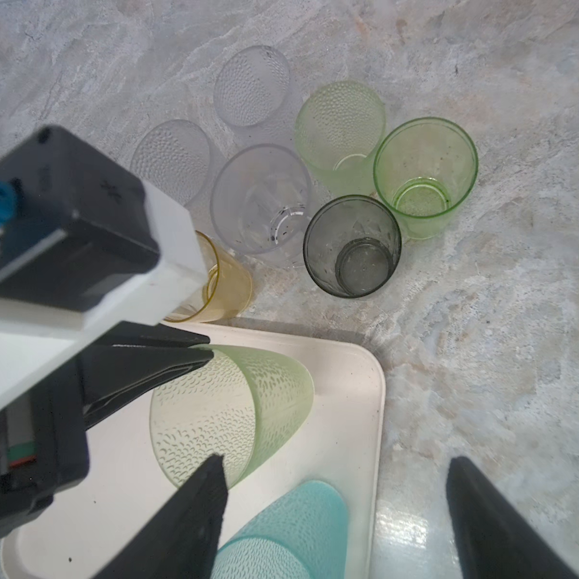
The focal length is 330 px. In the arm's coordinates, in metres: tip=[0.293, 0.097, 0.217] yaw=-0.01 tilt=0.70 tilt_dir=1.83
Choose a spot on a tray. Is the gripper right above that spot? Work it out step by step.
Tray: at (64, 545)
Where the gripper would land: (383, 399)
Error right in the picture: about -0.334 m
Error up in the picture: about -0.145 m
Picture right, in the arm's axes = (cos(yaw), sin(yaw)) = (cos(-0.01), sin(-0.01)) = (1.000, -0.010)
Picture up, in the arm's axes = (-sin(yaw), cos(yaw)) = (0.010, 1.000)
Move = error right * picture right + error up * picture up = -0.334 * (1.000, -0.010) + (-0.145) * (0.010, 1.000) = (-0.335, -0.142) m
Goal = tip + move = (0.293, 0.097) + (-0.335, -0.142) = (-0.042, -0.045) m
Length of the move = sqrt((-0.335)^2 + (-0.142)^2) = 0.364 m
Lined up (within 0.02 m)? 0.364 >= 0.02, so no
